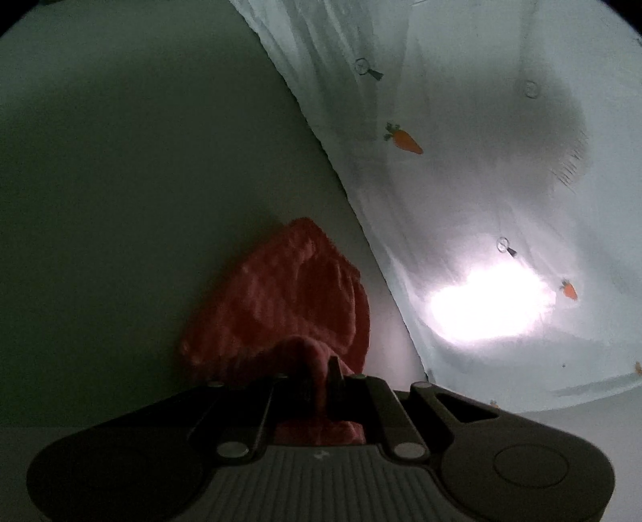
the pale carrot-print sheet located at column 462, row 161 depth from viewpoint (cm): 39.6
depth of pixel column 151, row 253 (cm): 21.3
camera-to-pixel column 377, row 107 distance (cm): 37.4
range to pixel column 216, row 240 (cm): 27.6
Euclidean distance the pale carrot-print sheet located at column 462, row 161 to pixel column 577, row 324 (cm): 49.3
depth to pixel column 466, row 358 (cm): 70.7
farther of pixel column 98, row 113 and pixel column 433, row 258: pixel column 433, row 258
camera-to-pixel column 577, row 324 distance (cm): 51.6
